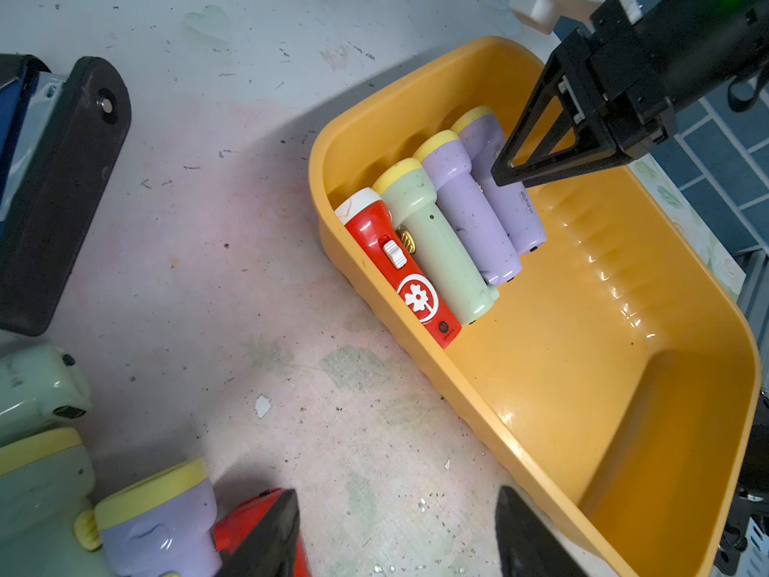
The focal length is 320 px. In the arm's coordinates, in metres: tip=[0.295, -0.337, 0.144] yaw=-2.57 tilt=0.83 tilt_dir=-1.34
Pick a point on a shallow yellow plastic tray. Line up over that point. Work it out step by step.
Shallow yellow plastic tray: at (601, 379)
Where the gripper would land: (329, 449)
Offset right in the picture ≈ 0.250 m
Offset up in the picture ≈ 0.048 m
Picture right, in the arm's axes = (cos(yaw), sin(yaw)) = (cos(-2.57), sin(-2.57)) = (-0.841, -0.541)
Picture up, in the arm's axes = (-sin(yaw), cos(yaw)) = (0.541, -0.841)
Move = offset right × picture right + offset up × picture up = 0.250 × (-0.841, -0.541) + 0.048 × (0.541, -0.841) = (-0.184, -0.176) m
Target = tip + move = (0.295, -0.337) + (-0.184, -0.176) = (0.111, -0.513) m
Length of the move = √((-0.184)² + (-0.176)²) = 0.255 m
Lined up before moving (within 0.02 m)? 0.255 ≥ 0.02, so no
